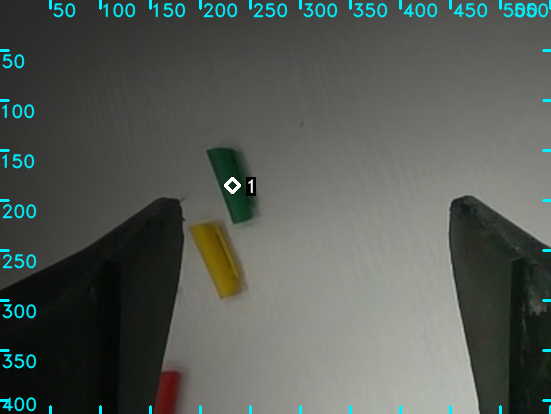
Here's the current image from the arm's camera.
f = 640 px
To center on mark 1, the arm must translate left.
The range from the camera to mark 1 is 33.4 centimeters.
